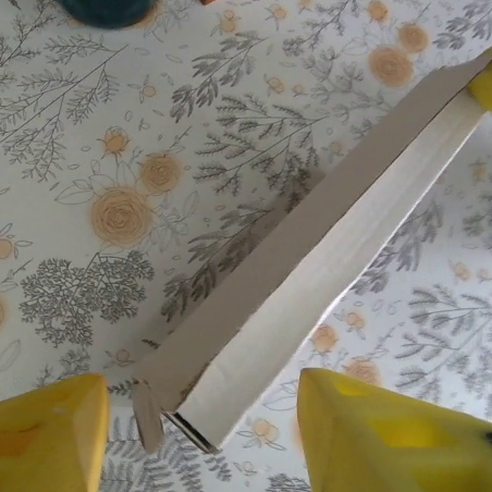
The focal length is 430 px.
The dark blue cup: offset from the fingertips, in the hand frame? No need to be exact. left: 7 cm, up: 9 cm, forward: 26 cm
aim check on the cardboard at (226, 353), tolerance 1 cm nope
